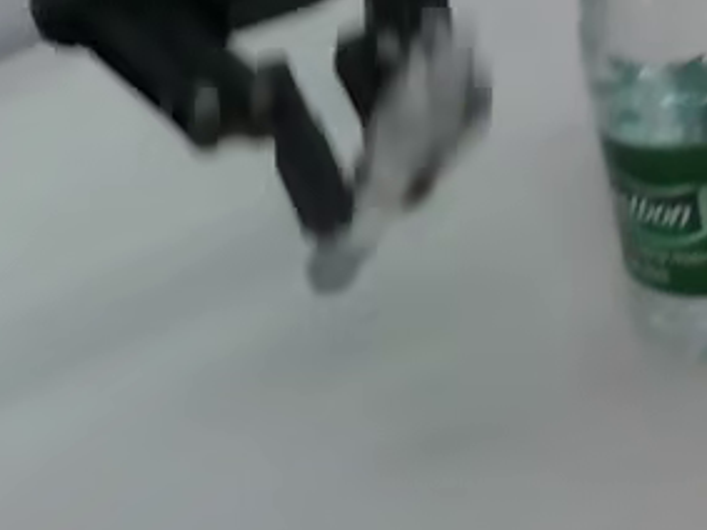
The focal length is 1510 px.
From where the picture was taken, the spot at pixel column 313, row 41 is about 76 cm away.
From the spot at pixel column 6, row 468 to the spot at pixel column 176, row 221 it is 15 cm.
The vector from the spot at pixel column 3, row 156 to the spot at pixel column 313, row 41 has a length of 17 cm.
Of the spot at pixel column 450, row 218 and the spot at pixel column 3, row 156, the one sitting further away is the spot at pixel column 3, row 156.
